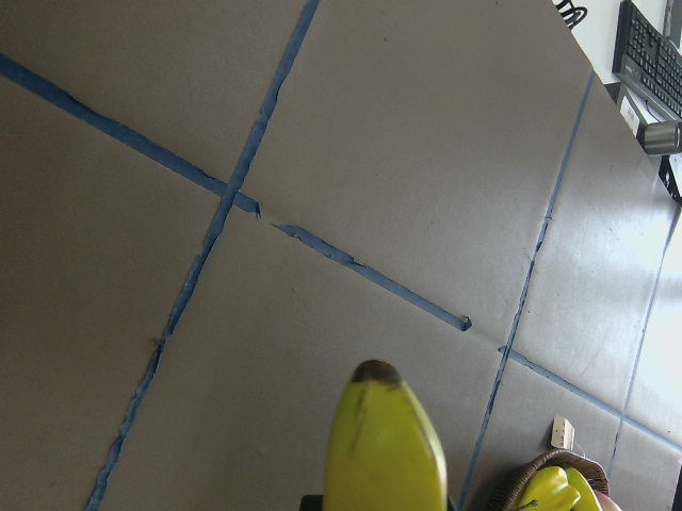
Which of point [65, 151] and point [398, 27] is the camera farther from?
A: point [65, 151]
B: point [398, 27]
-> B
How far does the camera sit from point [254, 352]?
A: 0.224 meters
B: 0.600 meters
C: 0.367 meters
D: 0.137 meters
-> C
How far back from the lens is point [289, 114]?
A: 0.188 meters
B: 0.369 meters
-> B
How far away does point [10, 247] sit from the point where this was shot?
A: 0.104 meters
B: 0.166 meters
C: 0.425 meters
D: 0.265 meters
-> D
Which one is deeper in the image, point [583, 322] or point [344, 79]?
A: point [583, 322]
B: point [344, 79]
-> A
